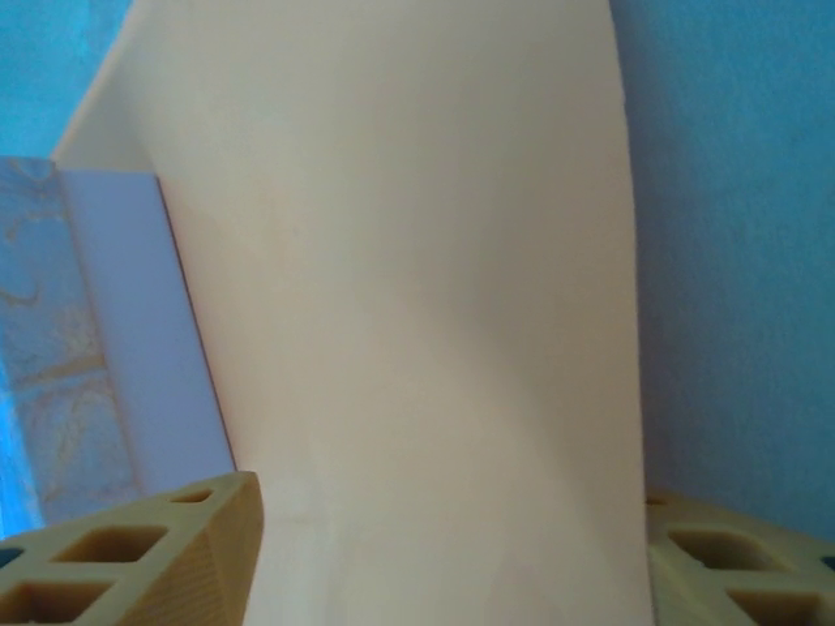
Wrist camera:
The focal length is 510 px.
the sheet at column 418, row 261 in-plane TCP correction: left 0 centimetres and up 3 centimetres
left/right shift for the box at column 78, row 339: left 12 centimetres
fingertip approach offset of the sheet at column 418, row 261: 6 centimetres
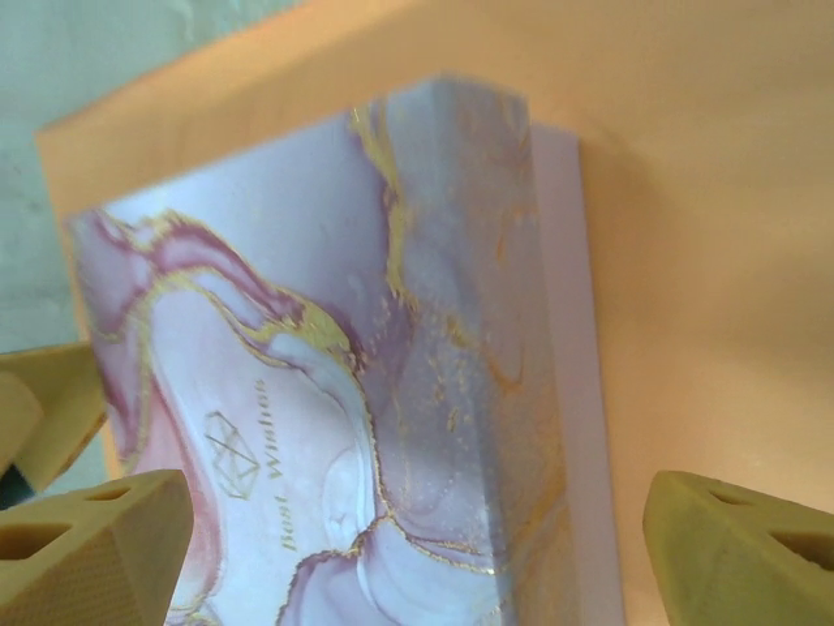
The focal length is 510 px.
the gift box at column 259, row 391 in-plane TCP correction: left 4 centimetres and up 0 centimetres
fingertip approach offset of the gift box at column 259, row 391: 3 centimetres
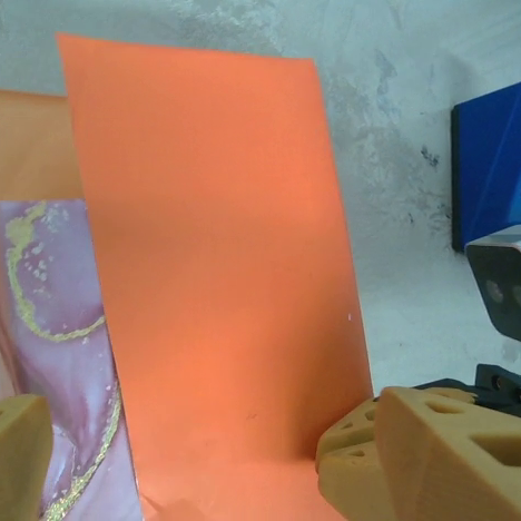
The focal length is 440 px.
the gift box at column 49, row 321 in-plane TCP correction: left 5 centimetres and up 0 centimetres
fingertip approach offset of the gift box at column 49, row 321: 3 centimetres
